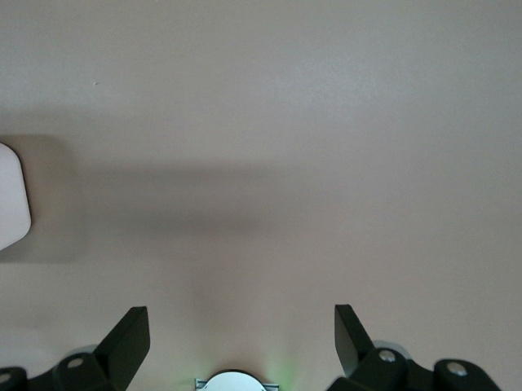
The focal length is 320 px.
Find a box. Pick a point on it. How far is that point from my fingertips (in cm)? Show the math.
Where the fingertips would meet: at (242, 311), depth ≈ 16.4 cm
Box: at (12, 199), depth ≈ 55.9 cm
Forward = object depth - fingertip depth = 55.9 - 16.4 = 39.5 cm
Right of the fingertips ≈ -43.7 cm
Down from the fingertips ≈ -5.4 cm
Total distance = √(forward² + right² + down²) = √(39.5² + (-43.7)² + (-5.4)²) = 59.2 cm
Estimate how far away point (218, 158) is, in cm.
57.7
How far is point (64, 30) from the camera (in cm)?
54.0
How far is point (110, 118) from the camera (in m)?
0.571
